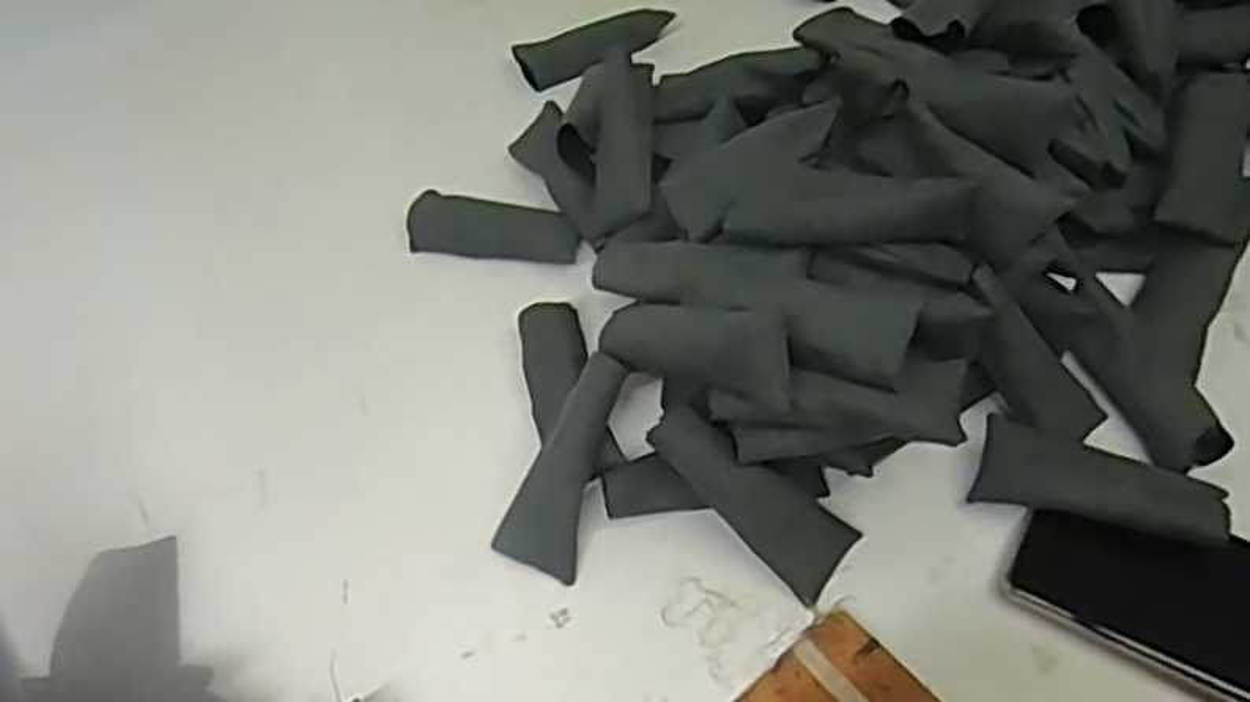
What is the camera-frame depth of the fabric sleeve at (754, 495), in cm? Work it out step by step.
Edge pixels: (651, 428), (834, 571)
Physical size parallel to the image plane ~ 10.4 cm
Size in pixels = sqrt((834 - 651)**2 + (571 - 428)**2) = 232 px
Focal length ~ 1000 px
Distance from the camera = focal length * physical size / size in pixels = 1000 * 10.4 / 232 = 44.8 cm
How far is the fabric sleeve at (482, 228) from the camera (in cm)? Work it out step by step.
Edge pixels: (406, 220), (580, 239)
Physical size parallel to the image plane ~ 10.1 cm
Size in pixels = sqrt((580 - 406)**2 + (239 - 220)**2) = 175 px
Distance from the camera = focal length * physical size / size in pixels = 1000 * 10.1 / 175 = 57.7 cm
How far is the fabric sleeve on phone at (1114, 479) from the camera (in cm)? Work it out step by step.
Edge pixels: (980, 458), (1229, 523)
Physical size parallel to the image plane ~ 11.7 cm
Size in pixels = sqrt((1229 - 980)**2 + (523 - 458)**2) = 257 px
Distance from the camera = focal length * physical size / size in pixels = 1000 * 11.7 / 257 = 45.5 cm
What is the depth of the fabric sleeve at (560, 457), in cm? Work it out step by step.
Edge pixels: (626, 367), (527, 565)
Physical size parallel to the image plane ~ 10.1 cm
Size in pixels = sqrt((626 - 527)**2 + (565 - 367)**2) = 221 px
Distance from the camera = focal length * physical size / size in pixels = 1000 * 10.1 / 221 = 45.7 cm
